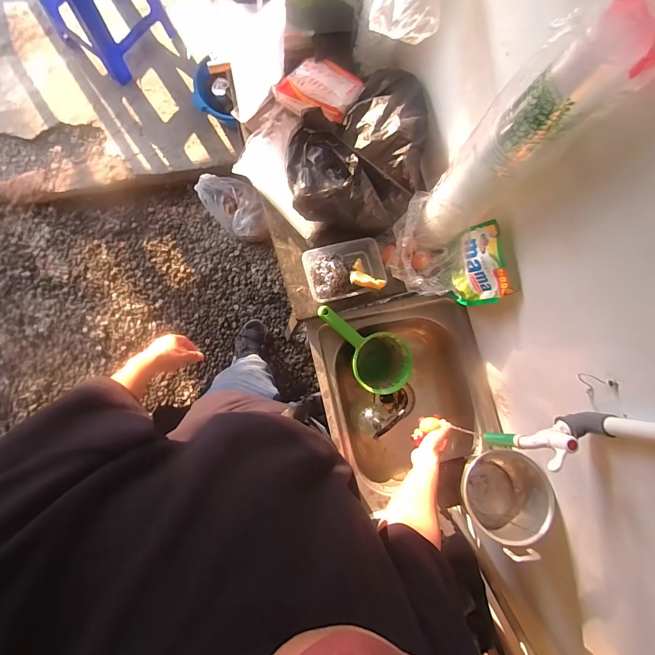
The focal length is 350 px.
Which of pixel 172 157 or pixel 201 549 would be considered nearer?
pixel 201 549

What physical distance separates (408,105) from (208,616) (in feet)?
2.85

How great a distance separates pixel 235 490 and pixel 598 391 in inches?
21.18

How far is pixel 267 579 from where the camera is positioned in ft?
0.72

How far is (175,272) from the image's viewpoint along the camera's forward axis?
1.48 m

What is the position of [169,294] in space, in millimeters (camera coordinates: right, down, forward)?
(-668, -139, 1459)

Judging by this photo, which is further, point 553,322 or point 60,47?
point 60,47

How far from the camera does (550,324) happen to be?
585mm

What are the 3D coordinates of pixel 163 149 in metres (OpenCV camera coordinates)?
(-0.680, -0.735, 1.430)

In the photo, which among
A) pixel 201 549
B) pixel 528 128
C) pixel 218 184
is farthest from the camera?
pixel 218 184

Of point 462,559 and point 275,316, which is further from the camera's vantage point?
point 275,316

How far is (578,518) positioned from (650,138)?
624 millimetres

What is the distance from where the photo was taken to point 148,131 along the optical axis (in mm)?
1430

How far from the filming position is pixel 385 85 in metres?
0.76

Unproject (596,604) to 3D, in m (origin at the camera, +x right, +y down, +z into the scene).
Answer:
(0.499, 0.514, 0.642)

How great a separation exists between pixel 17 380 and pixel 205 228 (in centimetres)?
96.5

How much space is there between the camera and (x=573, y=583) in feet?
2.38

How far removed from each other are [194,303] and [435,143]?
3.631ft

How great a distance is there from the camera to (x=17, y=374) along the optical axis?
1378 mm

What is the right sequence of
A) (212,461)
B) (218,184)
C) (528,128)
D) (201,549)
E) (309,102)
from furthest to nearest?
(218,184), (309,102), (528,128), (212,461), (201,549)

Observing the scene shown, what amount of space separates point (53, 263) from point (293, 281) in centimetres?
124.2

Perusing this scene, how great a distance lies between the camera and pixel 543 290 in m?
0.59

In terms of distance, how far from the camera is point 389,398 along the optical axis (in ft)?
3.43
